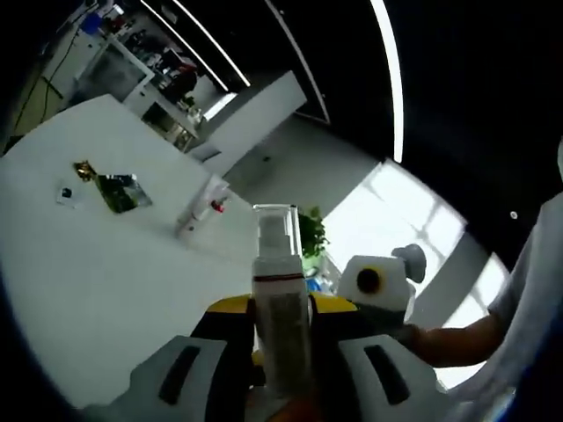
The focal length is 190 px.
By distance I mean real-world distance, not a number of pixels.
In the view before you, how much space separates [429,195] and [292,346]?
302.5 centimetres

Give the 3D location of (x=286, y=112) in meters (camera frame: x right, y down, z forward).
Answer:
(0.023, -1.706, 2.947)

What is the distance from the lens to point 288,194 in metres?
3.062

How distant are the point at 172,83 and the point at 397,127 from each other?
4.008m

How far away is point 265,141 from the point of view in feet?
12.417

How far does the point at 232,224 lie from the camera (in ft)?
2.782

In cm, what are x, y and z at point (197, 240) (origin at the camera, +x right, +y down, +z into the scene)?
(-24.9, 8.5, 48.7)

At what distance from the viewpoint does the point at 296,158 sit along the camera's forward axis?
330.1 centimetres

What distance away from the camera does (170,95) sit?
2597mm

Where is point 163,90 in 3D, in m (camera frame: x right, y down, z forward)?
(-2.340, -2.318, 2.446)

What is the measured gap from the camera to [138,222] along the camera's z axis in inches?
12.34

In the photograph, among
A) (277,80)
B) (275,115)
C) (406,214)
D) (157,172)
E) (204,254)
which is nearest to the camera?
(204,254)

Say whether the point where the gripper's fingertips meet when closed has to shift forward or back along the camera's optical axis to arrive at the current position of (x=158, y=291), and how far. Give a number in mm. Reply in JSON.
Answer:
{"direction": "forward", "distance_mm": 119}

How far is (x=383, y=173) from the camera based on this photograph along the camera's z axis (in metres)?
2.624

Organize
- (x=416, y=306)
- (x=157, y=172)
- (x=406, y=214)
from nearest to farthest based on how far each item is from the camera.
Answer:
(x=157, y=172) → (x=416, y=306) → (x=406, y=214)

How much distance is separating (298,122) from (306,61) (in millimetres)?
1620

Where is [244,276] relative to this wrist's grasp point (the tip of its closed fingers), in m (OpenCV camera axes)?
(-0.124, 0.158, 0.432)

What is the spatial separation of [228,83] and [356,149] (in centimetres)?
497.0

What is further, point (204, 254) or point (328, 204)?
point (328, 204)

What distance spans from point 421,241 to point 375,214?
804mm

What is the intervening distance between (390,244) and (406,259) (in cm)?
246.5

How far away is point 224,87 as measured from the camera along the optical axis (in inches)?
205.75

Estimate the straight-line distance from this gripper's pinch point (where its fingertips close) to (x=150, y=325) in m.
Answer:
0.231

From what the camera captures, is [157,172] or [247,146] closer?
[157,172]

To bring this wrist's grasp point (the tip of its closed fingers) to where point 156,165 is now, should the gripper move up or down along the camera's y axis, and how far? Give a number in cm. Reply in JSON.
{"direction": "up", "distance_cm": 22.0}

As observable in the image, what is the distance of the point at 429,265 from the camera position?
182.9cm

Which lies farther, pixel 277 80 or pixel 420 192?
pixel 277 80
